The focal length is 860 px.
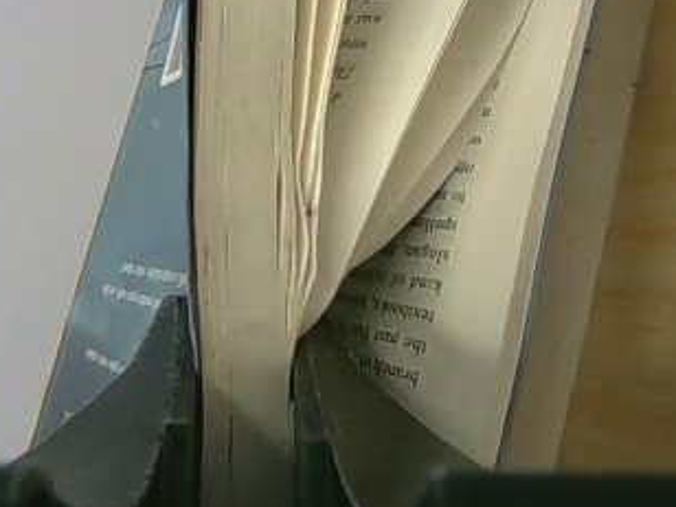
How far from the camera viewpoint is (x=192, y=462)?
3.84 inches

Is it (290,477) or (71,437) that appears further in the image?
(290,477)

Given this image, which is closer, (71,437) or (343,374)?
(71,437)

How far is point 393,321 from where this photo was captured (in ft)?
0.50

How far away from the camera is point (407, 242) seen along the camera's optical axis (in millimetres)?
157

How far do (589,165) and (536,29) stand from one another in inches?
1.23

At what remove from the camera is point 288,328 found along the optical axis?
12.0 centimetres

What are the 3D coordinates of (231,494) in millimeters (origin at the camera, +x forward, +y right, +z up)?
(115, -14, -32)

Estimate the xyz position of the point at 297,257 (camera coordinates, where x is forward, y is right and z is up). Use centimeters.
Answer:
(12.2, -0.6, -0.1)

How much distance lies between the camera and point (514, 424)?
154 mm

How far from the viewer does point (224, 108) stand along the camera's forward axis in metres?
0.12

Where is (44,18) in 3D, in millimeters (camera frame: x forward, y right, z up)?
(365, -130, 104)

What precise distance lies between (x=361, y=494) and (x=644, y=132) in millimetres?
124

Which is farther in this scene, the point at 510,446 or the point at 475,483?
the point at 510,446

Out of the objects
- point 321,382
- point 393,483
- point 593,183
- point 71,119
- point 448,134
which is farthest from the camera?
point 71,119

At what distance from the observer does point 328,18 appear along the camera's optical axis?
0.12 meters

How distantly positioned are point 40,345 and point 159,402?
1.232ft

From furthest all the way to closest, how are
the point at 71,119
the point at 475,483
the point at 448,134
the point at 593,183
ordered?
the point at 71,119, the point at 593,183, the point at 448,134, the point at 475,483

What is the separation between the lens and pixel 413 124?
0.15 metres

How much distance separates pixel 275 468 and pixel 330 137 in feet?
0.18

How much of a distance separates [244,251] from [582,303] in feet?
0.26

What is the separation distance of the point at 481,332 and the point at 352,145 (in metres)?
0.04

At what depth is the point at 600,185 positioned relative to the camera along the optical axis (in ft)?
0.57
